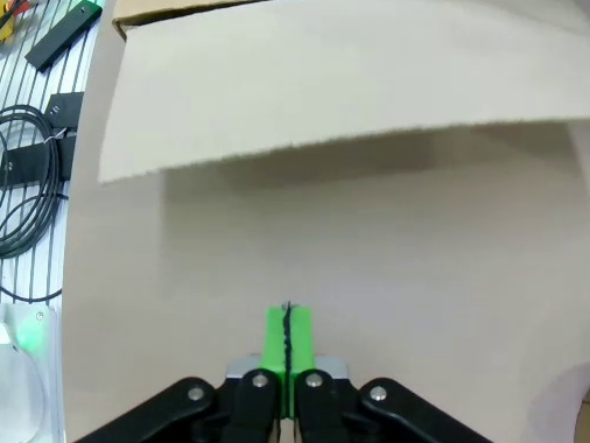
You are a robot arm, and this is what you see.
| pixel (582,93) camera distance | 197 mm |
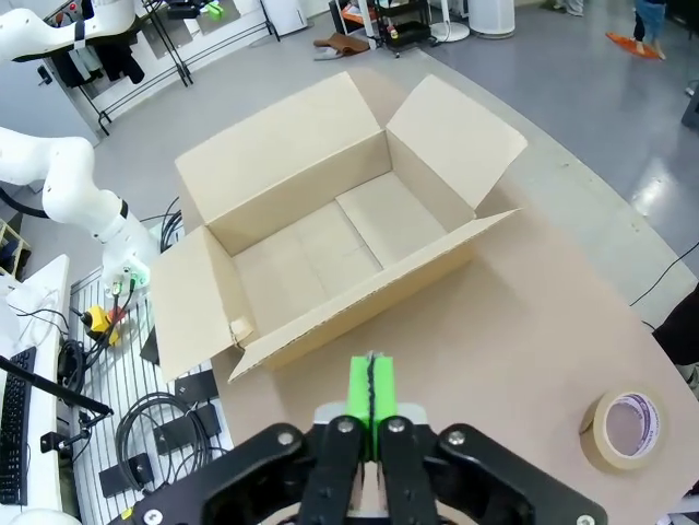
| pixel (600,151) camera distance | 1758 mm |
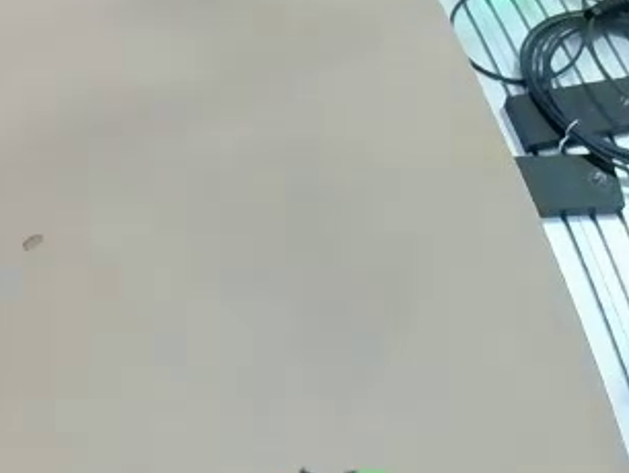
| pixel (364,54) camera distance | 577 mm |
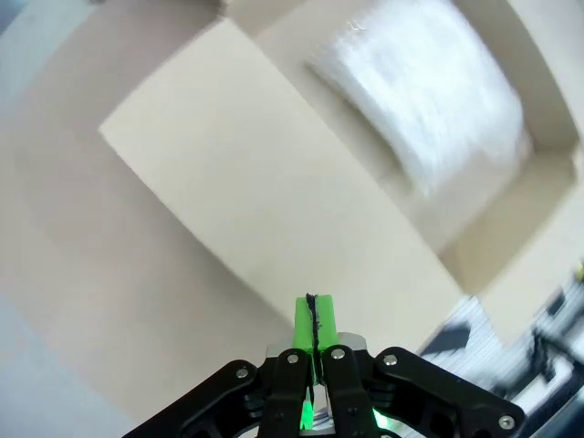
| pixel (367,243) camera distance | 257 mm |
